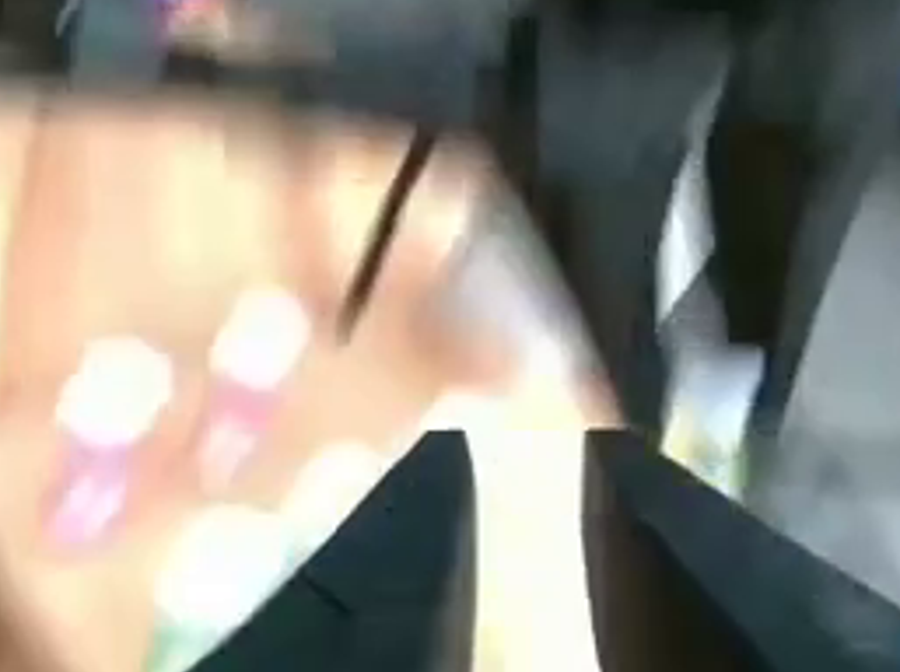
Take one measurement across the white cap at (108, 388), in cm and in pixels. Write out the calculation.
Actual size ≈ 2.8 cm
Opposite edges: (78, 370), (156, 417)
Size in the image = √((156 − 78)² + (417 − 370)²) = 91 px
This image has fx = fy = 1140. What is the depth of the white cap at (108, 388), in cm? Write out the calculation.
Distance from the camera = focal length × actual size ÷ size in the image = 1140 × 2.8 ÷ 91 = 35.1 cm
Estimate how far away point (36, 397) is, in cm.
38.2
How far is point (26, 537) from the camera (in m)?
0.339
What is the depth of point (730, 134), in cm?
19.3
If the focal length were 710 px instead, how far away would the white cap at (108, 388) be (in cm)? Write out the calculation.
Distance from the camera = focal length × actual size ÷ size in the image = 710 × 2.8 ÷ 91 = 21.8 cm
